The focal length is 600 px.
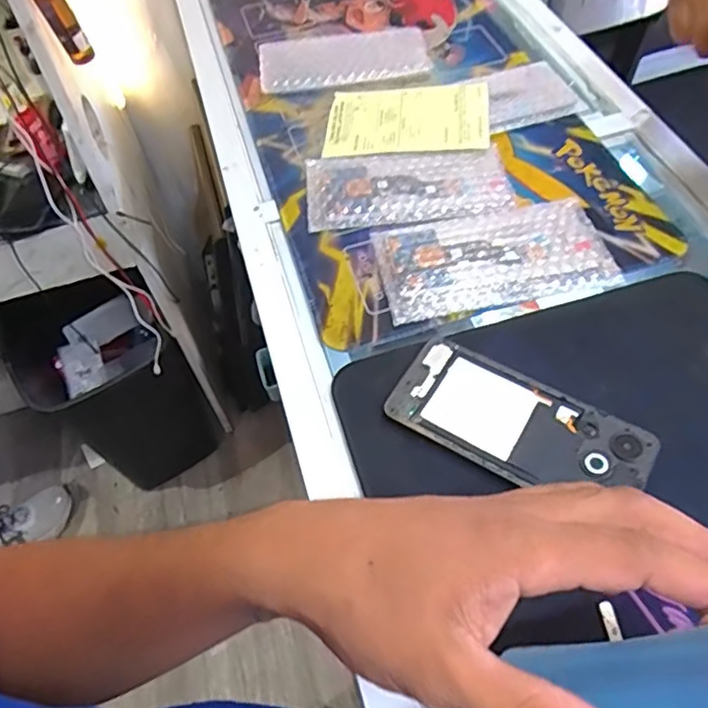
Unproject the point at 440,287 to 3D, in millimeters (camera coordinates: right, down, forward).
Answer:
(66, -50, 451)

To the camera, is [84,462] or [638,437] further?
[84,462]

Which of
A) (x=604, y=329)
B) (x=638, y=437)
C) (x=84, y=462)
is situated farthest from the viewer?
(x=84, y=462)

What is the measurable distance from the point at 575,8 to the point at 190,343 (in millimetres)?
977

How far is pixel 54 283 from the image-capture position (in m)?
1.013

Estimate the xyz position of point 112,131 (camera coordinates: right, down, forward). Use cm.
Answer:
(-43.0, -39.6, 106.2)

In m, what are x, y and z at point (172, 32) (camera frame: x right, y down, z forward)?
(-0.365, -0.647, 1.200)

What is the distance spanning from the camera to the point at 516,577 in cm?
20.6

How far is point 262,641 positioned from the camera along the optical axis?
1.333m

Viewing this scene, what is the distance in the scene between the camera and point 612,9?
1.045m

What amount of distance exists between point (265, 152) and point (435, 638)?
48.3cm

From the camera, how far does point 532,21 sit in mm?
657

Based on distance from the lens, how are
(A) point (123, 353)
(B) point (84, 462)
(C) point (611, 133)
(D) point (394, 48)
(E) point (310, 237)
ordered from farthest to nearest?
(B) point (84, 462) → (A) point (123, 353) → (D) point (394, 48) → (C) point (611, 133) → (E) point (310, 237)

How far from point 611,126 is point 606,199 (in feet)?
0.337

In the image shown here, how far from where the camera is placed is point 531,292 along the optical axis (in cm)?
44.6

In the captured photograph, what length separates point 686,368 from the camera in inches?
16.02

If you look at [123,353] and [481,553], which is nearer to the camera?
[481,553]

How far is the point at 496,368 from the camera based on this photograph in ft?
1.363

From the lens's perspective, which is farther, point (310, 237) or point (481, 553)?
point (310, 237)

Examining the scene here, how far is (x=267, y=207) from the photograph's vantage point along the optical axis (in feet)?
1.737

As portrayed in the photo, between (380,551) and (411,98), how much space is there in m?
0.488

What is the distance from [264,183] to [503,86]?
253 millimetres

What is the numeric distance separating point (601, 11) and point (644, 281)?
82.7 cm
